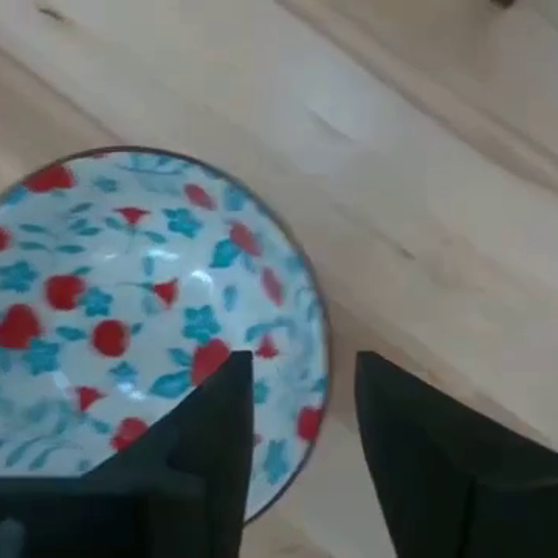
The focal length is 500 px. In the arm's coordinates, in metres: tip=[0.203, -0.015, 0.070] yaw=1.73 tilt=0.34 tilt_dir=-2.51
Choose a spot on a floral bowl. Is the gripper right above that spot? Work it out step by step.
Floral bowl: pixel (127, 273)
Where the gripper would land: (312, 343)
Gap right in the image ≈ -0.071 m
Gap up in the image ≈ 0.017 m
Image right, in the arm's axes = (cos(yaw), sin(yaw)) = (cos(1.73), sin(1.73)) = (-0.159, 0.987)
Image up, in the arm's axes = (-sin(yaw), cos(yaw)) = (-0.987, -0.159)
Move = gap right × image right + gap up × image up = -0.071 × (-0.159, 0.987) + 0.017 × (-0.987, -0.159) = (-0.005, -0.073) m
New position = tip + move = (0.203, -0.015) + (-0.005, -0.073) = (0.198, -0.088) m
Length of the move = √((-0.005)² + (-0.073)²) = 0.073 m
Lined up (within 0.02 m)? 0.073 ≥ 0.02, so no
